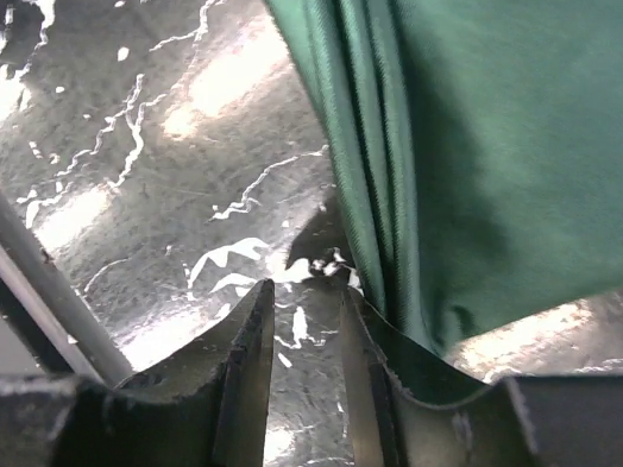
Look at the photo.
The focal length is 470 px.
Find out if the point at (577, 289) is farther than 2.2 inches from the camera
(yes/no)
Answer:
yes
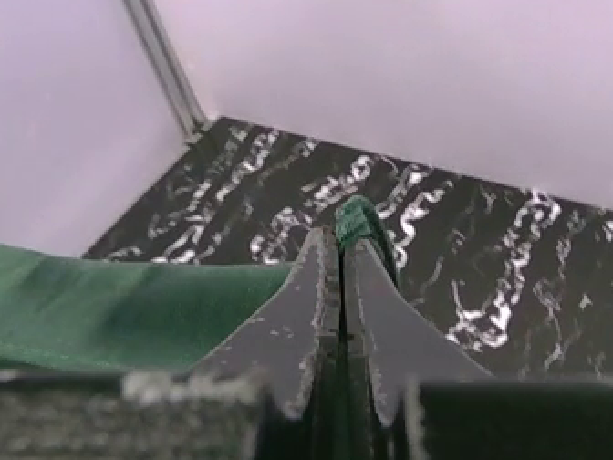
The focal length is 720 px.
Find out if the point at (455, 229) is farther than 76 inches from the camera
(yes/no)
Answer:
no
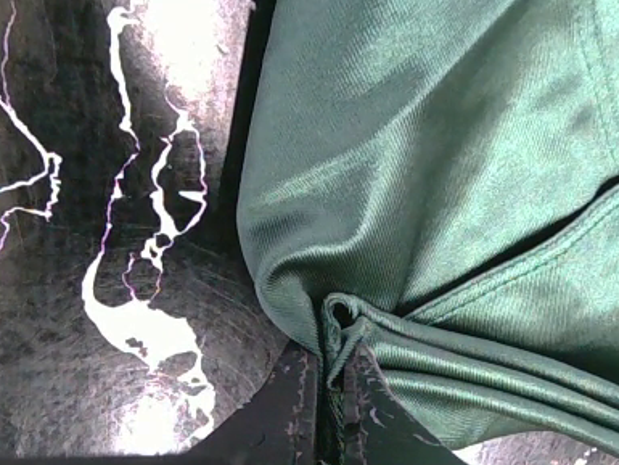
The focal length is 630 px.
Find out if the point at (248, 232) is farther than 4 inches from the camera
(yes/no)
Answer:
yes
